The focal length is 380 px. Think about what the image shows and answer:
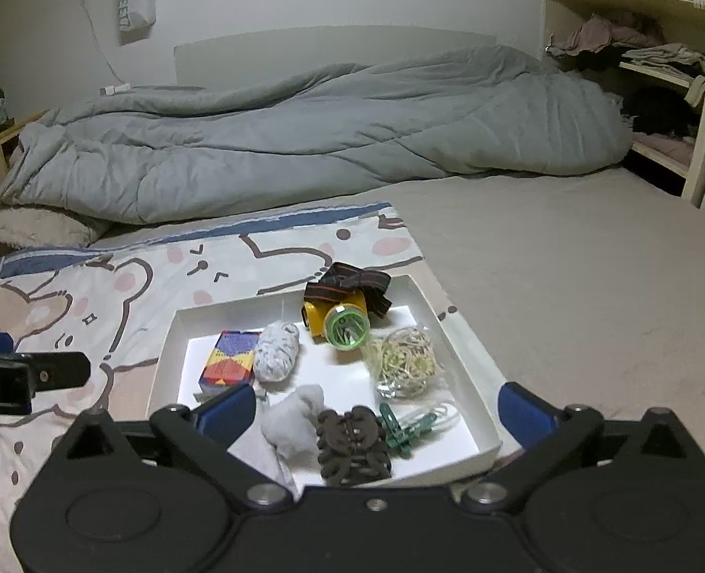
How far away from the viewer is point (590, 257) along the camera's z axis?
0.584 metres

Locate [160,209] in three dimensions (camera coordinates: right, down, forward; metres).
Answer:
(-0.432, -0.171, 0.757)

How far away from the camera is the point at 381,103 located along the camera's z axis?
872 mm

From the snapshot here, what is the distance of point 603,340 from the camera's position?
0.426 metres

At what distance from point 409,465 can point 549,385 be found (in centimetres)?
19.6

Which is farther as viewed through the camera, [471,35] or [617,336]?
[471,35]

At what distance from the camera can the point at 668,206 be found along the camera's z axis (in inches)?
28.45

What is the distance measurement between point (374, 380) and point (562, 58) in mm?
1448

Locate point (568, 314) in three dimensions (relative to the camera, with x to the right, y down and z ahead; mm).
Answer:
(308, 39, 476)

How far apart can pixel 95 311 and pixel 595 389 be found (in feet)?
2.434

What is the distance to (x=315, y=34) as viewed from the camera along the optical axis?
105.7cm

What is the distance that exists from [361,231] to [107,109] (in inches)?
33.34

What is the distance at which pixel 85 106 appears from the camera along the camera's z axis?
80.1cm

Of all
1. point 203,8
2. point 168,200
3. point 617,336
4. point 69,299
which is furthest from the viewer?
point 203,8

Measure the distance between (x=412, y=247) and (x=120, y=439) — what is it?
1.792ft

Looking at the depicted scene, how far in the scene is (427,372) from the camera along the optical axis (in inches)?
14.76

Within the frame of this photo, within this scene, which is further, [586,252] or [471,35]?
[471,35]

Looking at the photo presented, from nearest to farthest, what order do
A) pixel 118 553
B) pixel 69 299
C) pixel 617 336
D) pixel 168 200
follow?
pixel 118 553
pixel 617 336
pixel 69 299
pixel 168 200

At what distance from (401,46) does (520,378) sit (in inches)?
46.89

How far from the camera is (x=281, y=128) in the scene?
0.819m

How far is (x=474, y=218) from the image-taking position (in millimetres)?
716

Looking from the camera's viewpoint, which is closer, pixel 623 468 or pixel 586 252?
pixel 623 468

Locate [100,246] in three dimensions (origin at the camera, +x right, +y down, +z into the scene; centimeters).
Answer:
(-59.6, -9.7, 74.3)
